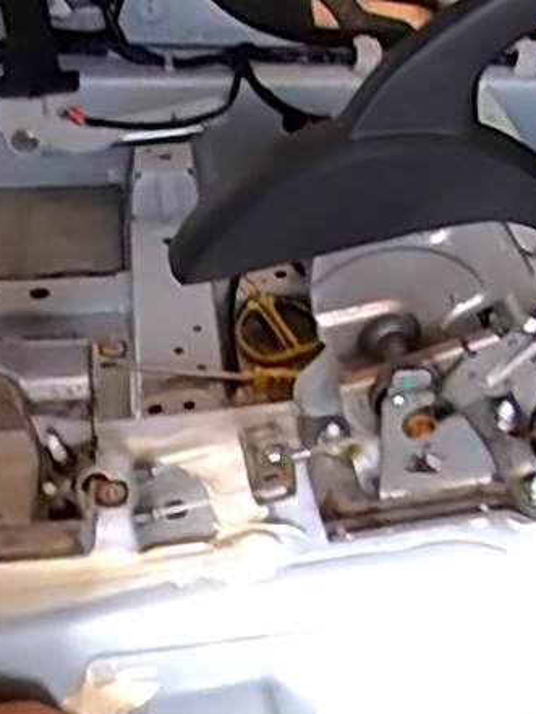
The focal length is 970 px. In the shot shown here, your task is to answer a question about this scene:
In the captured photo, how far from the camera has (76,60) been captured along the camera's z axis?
116.8 centimetres

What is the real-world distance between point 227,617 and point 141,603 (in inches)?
2.16

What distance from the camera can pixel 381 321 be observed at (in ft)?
2.115

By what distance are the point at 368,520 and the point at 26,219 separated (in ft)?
2.222

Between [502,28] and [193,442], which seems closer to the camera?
[502,28]

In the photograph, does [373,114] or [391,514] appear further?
[391,514]

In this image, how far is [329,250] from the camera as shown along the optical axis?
58.7 cm

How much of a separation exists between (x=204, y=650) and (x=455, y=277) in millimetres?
292

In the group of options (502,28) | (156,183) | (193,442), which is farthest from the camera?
(156,183)

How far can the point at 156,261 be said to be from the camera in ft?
3.598

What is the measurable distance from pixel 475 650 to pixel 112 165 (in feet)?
2.611

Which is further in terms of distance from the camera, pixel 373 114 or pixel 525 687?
pixel 525 687

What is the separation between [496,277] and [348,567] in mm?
214

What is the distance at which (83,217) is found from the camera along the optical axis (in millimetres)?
1155

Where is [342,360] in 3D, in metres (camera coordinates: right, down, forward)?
(0.053, 0.002, 0.675)

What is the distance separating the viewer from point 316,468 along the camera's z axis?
0.673 m

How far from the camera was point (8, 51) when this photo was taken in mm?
1130

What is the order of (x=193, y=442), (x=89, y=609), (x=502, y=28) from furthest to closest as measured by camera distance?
1. (x=193, y=442)
2. (x=89, y=609)
3. (x=502, y=28)

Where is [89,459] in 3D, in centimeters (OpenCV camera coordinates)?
(-11.8, 6.9, 66.0)

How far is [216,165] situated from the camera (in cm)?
114.5

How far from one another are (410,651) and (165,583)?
17.4cm

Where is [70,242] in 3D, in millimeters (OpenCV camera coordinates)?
(-220, -129, 1122)

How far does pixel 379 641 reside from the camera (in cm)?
64.4
